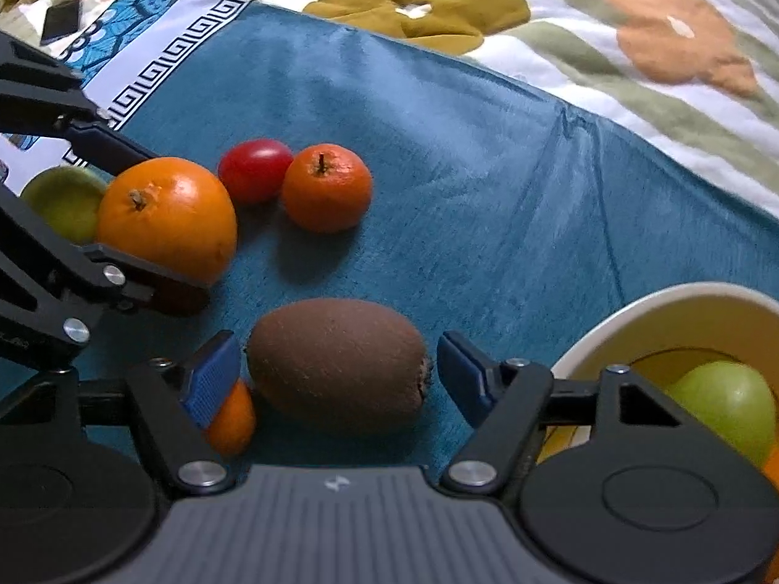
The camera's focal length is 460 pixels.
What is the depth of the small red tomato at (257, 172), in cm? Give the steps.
Physical span ≈ 2.9 cm
Endpoints: (247, 141), (267, 200)
Apparent span = sqrt((267 - 247)^2 + (200 - 141)^2) = 62 px
Distance from the camera = focal length * physical span / apparent span = 460 * 2.9 / 62 = 21.5 cm
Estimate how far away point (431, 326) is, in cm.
18.1
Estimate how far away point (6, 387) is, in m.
0.187
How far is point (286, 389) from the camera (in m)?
0.143
